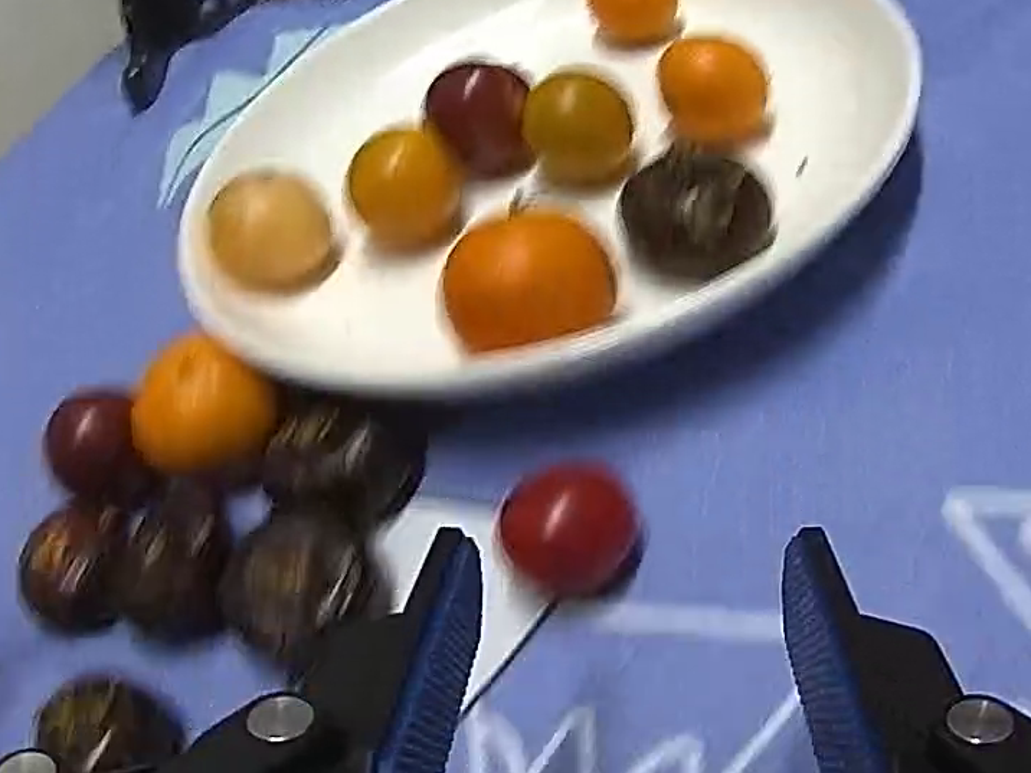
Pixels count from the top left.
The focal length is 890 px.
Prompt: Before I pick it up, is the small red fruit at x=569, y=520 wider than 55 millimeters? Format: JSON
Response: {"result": false}

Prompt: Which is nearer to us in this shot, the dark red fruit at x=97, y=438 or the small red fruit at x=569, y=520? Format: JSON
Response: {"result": "small red fruit"}

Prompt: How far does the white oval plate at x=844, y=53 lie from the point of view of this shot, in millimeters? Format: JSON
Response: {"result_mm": 290}

